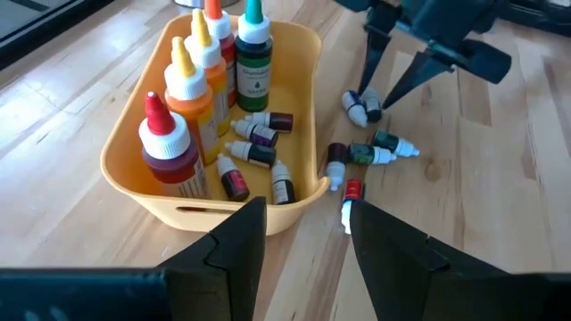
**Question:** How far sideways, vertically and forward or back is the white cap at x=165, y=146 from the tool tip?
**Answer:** 8.1 cm left, 0.7 cm up, 6.4 cm forward

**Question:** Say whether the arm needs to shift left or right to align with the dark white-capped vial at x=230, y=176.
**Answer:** left

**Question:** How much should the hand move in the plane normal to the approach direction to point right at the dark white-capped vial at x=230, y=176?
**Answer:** 6.0 cm left, 4.2 cm down

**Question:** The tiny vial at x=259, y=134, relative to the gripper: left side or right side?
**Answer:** left

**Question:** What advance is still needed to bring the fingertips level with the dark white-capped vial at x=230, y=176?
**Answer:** about 13.5 cm

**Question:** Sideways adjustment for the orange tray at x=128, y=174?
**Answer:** 11.2 cm left

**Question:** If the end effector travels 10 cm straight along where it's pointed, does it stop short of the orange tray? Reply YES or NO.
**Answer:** NO

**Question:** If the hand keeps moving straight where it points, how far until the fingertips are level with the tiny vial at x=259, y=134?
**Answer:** about 17.6 cm

